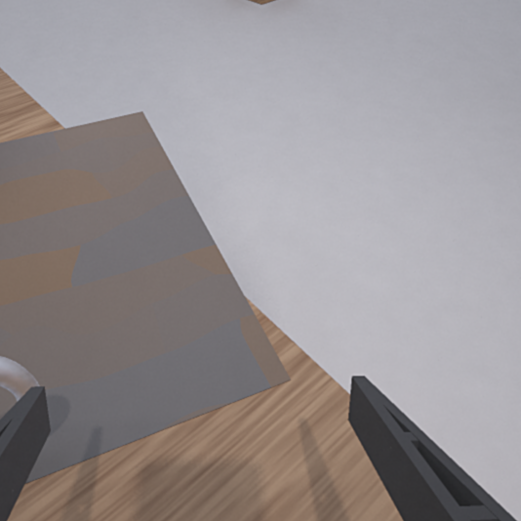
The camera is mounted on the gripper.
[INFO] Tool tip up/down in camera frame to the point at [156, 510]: Down.
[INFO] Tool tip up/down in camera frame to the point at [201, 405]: Down.
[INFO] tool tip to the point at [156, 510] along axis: 3.6 cm.
